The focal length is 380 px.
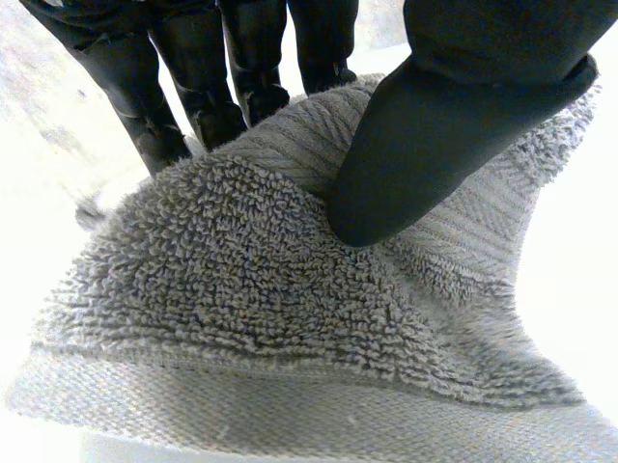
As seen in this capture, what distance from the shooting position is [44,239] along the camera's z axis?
585 mm

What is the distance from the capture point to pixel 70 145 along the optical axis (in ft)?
2.059

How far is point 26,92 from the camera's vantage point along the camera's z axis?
0.581 meters

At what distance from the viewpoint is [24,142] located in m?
0.587

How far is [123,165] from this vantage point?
2.248 ft

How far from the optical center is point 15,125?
57.8 cm

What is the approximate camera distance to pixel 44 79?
1.948 feet

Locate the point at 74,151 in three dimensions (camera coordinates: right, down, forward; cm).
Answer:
(-39.6, -14.0, 63.3)

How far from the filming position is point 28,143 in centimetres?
59.1

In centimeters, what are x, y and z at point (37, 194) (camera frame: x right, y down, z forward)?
(-44.1, -6.5, 60.7)

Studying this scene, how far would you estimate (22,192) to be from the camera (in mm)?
595
